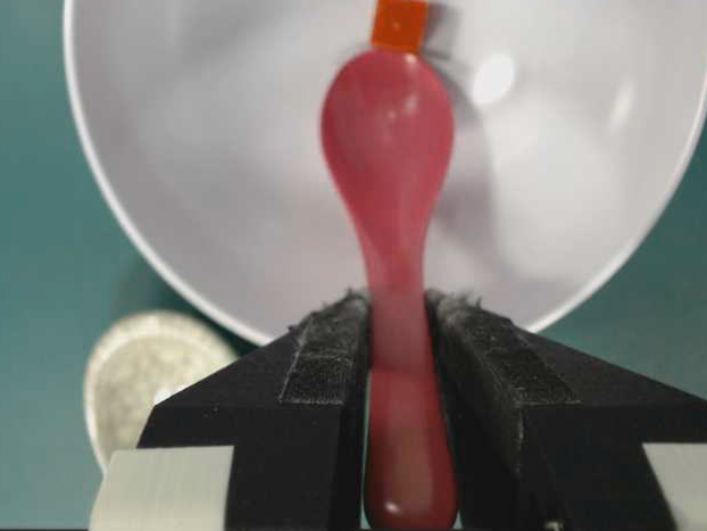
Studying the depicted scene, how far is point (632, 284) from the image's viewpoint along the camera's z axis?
0.238 metres

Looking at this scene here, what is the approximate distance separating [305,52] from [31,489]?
0.210 metres

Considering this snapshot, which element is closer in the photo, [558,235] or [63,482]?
[558,235]

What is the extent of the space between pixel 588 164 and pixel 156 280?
0.512 feet

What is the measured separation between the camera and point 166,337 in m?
0.245

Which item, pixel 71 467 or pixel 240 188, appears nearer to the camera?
pixel 240 188

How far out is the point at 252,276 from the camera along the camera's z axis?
202 millimetres

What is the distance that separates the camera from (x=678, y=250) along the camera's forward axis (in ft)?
0.766

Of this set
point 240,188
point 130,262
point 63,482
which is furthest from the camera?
point 63,482

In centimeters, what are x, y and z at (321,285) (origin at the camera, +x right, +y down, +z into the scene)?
(-0.9, 0.6, 20.6)

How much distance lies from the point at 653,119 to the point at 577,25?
38 millimetres

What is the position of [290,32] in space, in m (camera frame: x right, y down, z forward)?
(-0.019, -0.069, 0.220)

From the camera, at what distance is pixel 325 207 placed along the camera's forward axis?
0.221m

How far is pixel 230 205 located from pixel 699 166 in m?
0.142

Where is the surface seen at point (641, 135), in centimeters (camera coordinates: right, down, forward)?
(6.8, -3.1, 17.5)

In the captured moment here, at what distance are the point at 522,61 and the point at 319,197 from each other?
7.0cm

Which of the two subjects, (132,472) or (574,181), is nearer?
(132,472)

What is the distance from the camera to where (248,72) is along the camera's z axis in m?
0.218

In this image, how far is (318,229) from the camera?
0.217 m

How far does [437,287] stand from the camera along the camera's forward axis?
0.204 metres

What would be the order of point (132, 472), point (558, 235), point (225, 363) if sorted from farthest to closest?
point (225, 363) > point (558, 235) > point (132, 472)

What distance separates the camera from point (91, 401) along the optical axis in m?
0.255

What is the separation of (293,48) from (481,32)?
5.5 cm
